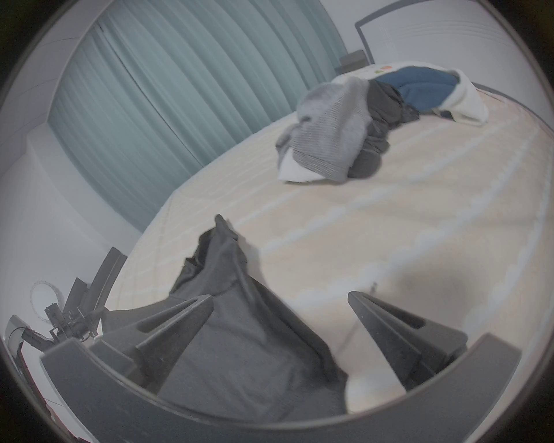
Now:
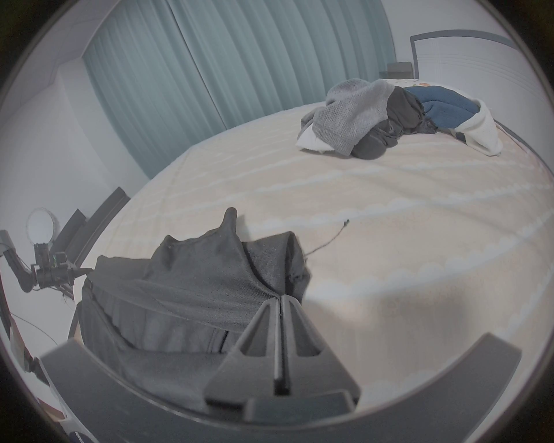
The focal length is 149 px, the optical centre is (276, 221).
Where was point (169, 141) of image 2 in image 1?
[150, 191]
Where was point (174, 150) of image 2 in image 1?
[157, 199]
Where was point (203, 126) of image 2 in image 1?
[179, 168]
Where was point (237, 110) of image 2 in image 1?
[207, 144]
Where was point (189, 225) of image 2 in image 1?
hidden
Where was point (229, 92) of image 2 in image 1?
[195, 129]
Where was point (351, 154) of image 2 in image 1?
[347, 177]
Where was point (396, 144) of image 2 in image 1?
[388, 146]
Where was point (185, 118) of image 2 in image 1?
[159, 165]
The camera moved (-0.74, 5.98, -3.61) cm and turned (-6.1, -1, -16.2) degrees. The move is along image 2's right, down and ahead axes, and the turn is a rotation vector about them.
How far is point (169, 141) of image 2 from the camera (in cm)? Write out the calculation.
Match in image 1: (150, 191)
Lens distortion: too large to triangulate
Depth by eye ≈ 145.7 cm
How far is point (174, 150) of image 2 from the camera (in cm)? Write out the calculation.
Match in image 1: (157, 199)
Lens distortion: too large to triangulate
Depth by eye ≈ 155.1 cm
